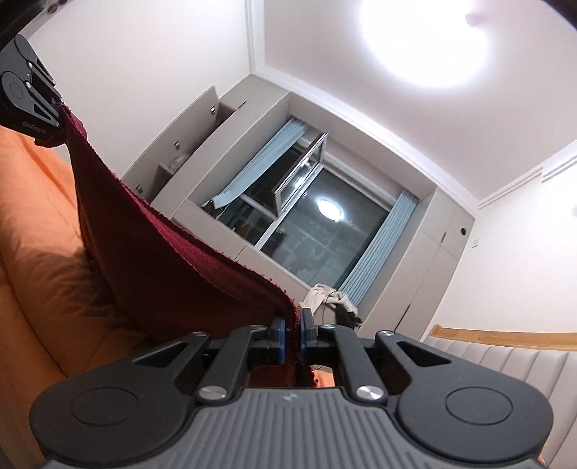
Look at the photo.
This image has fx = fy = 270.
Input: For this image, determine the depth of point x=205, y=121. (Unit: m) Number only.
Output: 2.47
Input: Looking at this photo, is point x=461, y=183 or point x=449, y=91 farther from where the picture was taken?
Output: point x=461, y=183
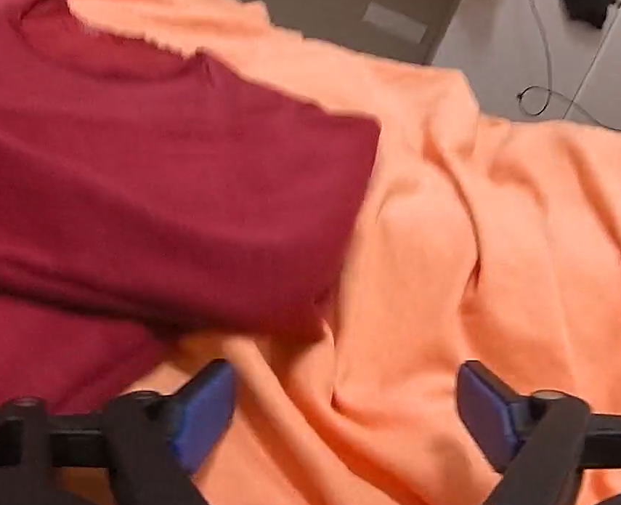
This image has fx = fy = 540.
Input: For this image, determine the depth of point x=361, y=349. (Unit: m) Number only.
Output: 0.19
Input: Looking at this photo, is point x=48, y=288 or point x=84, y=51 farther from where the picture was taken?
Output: point x=84, y=51
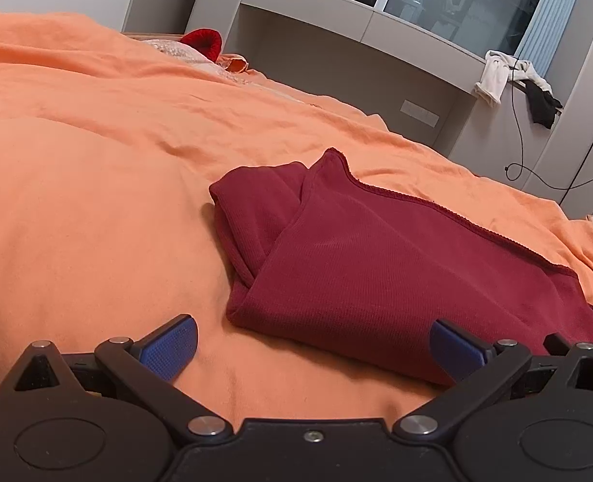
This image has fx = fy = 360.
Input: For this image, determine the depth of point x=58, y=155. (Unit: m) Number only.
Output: 0.19
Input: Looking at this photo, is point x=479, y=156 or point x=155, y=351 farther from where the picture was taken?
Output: point x=479, y=156
